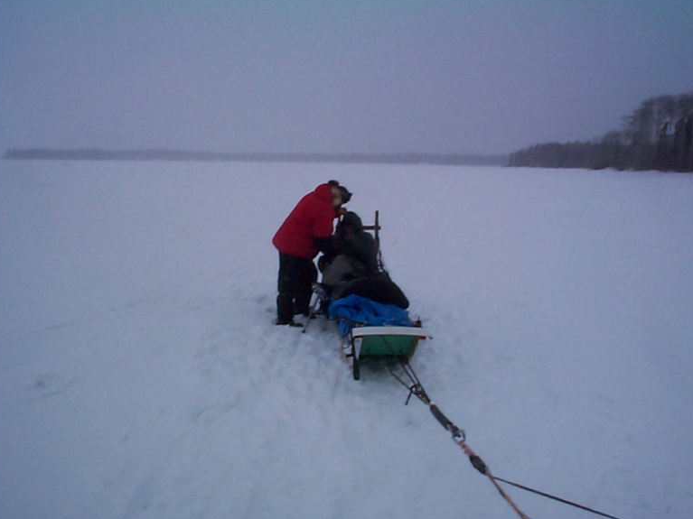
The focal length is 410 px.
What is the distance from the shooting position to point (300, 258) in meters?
4.39

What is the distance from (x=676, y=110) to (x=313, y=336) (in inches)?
2002

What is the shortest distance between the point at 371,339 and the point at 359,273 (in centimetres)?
101

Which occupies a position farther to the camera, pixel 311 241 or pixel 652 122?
pixel 652 122

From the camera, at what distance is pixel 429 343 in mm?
4253

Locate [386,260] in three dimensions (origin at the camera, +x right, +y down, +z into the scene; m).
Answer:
(0.76, 0.02, 7.89)

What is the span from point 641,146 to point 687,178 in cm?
1853

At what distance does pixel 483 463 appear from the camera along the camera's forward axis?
2616 millimetres

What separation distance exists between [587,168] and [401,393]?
54891mm

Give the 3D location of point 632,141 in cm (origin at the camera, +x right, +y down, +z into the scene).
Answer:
(3068, -1270, 4416)

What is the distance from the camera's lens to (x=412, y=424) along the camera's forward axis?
301cm

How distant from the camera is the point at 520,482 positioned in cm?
259

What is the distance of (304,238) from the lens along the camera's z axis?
4332 mm

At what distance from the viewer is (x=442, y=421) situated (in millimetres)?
2911

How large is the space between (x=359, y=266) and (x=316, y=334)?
84 cm

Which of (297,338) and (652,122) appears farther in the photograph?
(652,122)

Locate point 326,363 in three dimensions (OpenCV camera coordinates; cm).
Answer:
(-18, 95, 376)

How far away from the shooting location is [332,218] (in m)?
4.26

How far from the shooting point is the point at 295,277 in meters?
4.44

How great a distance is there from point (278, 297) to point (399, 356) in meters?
1.59
